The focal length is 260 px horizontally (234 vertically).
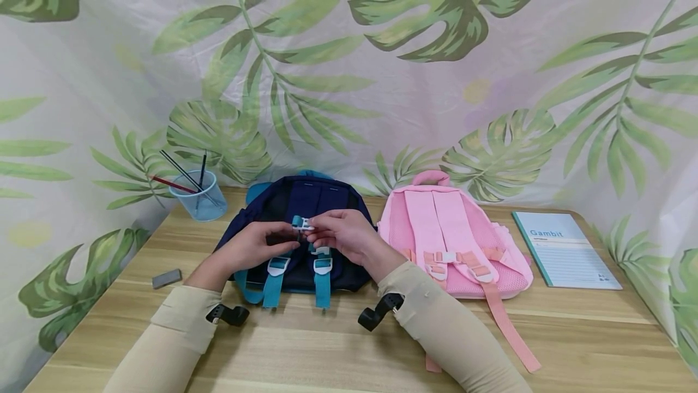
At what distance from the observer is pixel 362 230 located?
1.309ft

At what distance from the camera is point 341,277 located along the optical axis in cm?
46.6

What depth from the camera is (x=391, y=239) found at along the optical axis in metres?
0.53

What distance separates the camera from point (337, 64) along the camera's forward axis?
0.47 m

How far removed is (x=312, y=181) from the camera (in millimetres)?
640

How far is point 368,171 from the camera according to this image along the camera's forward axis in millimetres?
663

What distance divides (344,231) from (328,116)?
0.30 metres

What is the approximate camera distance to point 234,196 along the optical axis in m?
0.66

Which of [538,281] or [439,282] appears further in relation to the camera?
[538,281]

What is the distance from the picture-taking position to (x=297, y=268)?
0.49 m

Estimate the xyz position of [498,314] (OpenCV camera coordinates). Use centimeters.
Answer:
(24.0, 22.9, 46.4)

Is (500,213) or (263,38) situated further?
(500,213)

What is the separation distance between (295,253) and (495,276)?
36.9 centimetres

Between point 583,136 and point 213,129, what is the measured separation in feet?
2.40

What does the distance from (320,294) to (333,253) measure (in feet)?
0.28

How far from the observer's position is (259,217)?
57.7cm

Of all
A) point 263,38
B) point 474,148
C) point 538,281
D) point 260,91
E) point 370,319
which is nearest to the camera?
point 370,319

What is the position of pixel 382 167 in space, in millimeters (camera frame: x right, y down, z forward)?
(52, -83, 659)

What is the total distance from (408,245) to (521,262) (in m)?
0.21

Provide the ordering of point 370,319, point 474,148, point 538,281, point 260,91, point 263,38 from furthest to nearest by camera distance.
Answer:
point 474,148 > point 538,281 > point 260,91 > point 263,38 > point 370,319

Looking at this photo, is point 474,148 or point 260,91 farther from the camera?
point 474,148

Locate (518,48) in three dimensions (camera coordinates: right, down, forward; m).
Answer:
(0.252, -0.264, 0.424)

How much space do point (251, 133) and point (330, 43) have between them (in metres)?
0.24
